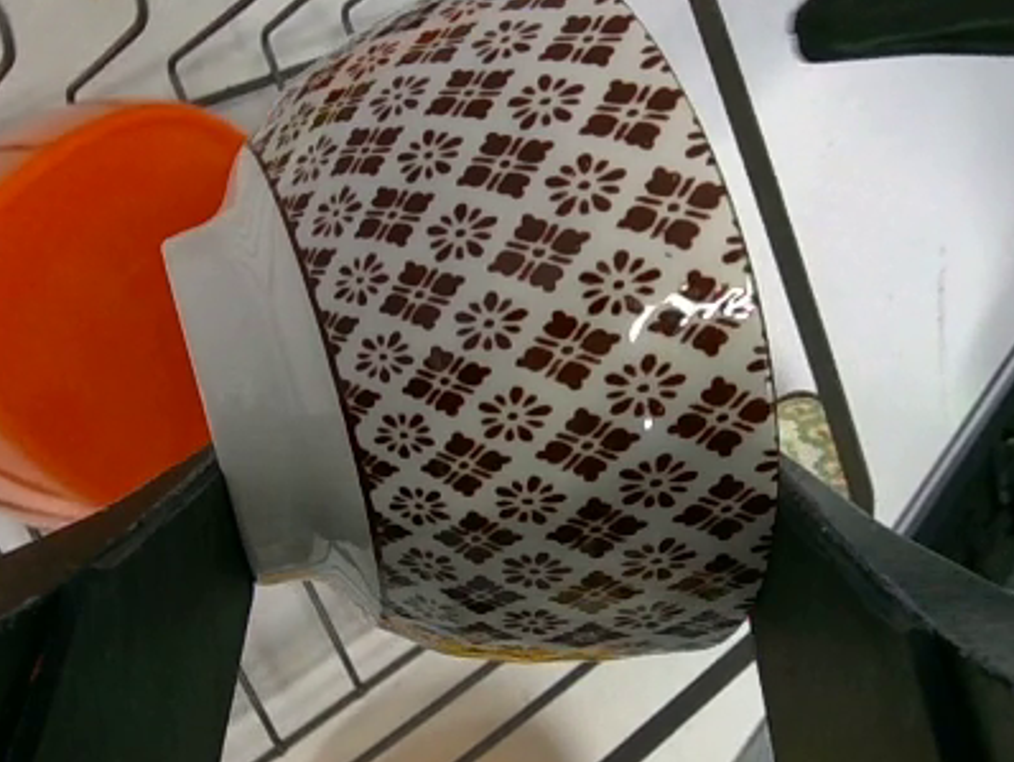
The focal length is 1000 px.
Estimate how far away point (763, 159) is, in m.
0.307
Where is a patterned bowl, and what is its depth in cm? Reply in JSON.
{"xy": [510, 243], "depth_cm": 10.9}
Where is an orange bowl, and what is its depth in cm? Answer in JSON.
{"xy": [11, 319], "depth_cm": 19.8}
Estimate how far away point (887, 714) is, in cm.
8.6
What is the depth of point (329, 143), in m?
0.121
